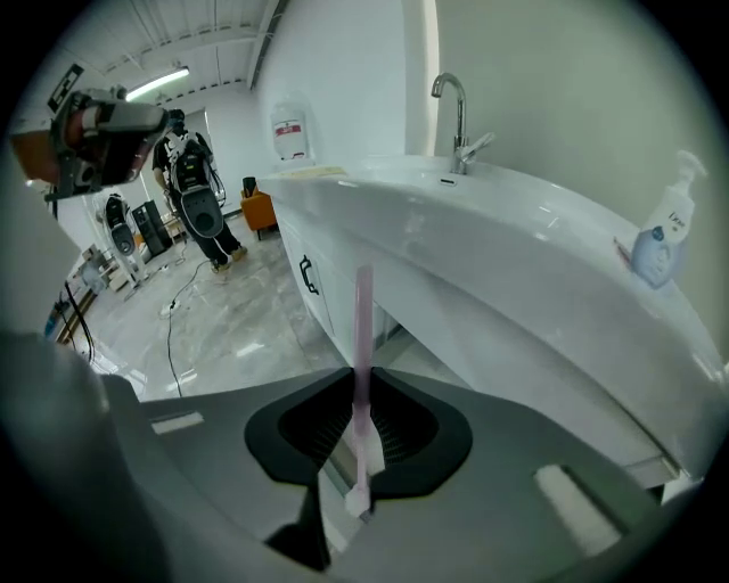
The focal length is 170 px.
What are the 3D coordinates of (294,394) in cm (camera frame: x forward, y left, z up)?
(6.5, 3.2, -4.8)

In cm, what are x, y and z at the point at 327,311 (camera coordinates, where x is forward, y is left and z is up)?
(51.7, 12.0, -8.2)

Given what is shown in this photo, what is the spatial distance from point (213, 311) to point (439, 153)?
1680 mm

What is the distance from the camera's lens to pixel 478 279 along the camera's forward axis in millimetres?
85

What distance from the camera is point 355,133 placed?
0.70 meters

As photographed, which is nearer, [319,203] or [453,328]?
[453,328]

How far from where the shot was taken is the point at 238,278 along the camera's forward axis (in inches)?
52.59

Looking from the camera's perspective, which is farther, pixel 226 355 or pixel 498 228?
pixel 226 355

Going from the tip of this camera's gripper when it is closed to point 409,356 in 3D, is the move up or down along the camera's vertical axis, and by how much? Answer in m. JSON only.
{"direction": "down", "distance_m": 0.076}

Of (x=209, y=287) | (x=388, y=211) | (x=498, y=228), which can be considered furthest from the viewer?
(x=209, y=287)

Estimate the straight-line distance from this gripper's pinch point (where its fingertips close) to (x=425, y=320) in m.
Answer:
0.09

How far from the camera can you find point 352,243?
21.8 centimetres

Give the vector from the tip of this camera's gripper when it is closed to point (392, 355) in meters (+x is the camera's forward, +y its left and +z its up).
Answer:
(0.164, -0.050, -0.065)

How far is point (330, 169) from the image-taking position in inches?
20.02

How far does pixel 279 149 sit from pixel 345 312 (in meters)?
1.50

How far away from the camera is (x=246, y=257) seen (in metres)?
1.62

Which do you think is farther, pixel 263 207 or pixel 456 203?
pixel 263 207

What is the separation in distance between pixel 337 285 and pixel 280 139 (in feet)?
4.72

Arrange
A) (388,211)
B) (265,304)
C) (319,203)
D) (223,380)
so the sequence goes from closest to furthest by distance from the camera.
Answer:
(388,211)
(319,203)
(223,380)
(265,304)

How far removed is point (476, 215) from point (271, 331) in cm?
107.7

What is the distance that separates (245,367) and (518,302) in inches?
41.30

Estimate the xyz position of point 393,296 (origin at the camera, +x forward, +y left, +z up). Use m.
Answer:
(0.189, -0.030, -0.013)

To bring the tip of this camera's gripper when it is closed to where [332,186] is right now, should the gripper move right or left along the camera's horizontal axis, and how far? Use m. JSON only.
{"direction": "left", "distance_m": 0.028}

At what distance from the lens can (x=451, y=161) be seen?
43.9 cm

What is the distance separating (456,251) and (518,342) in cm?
7.1

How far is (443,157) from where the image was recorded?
0.46m

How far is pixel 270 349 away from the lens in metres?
0.82
